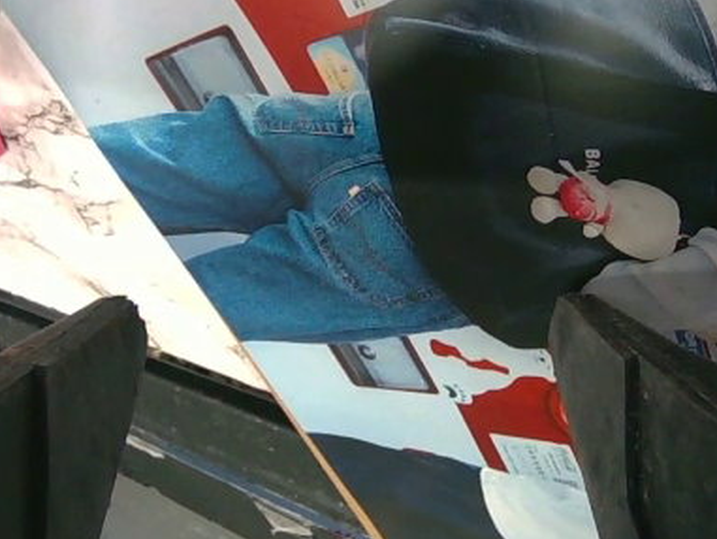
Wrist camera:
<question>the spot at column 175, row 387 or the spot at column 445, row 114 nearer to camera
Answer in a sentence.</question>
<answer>In this photo, of the spot at column 175, row 387 and the spot at column 445, row 114, the one closer to the camera is the spot at column 445, row 114.</answer>
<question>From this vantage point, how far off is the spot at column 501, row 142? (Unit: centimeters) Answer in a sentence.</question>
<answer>The image puts the spot at column 501, row 142 at a depth of 13.4 cm.</answer>
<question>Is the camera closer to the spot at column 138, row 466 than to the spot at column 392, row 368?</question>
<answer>No.</answer>
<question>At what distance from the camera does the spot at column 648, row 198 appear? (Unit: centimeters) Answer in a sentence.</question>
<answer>The depth of the spot at column 648, row 198 is 12.5 cm.</answer>
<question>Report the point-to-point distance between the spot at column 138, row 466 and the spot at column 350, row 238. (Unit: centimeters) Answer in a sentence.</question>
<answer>The direct distance between the spot at column 138, row 466 and the spot at column 350, row 238 works out to 30.4 cm.</answer>
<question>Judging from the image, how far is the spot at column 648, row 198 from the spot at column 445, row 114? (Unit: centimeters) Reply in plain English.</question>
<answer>Straight-line distance, the spot at column 648, row 198 to the spot at column 445, row 114: 4.0 cm.</answer>
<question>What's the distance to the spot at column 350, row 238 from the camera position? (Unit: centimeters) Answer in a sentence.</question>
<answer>The spot at column 350, row 238 appears at a camera distance of 17.8 cm.</answer>
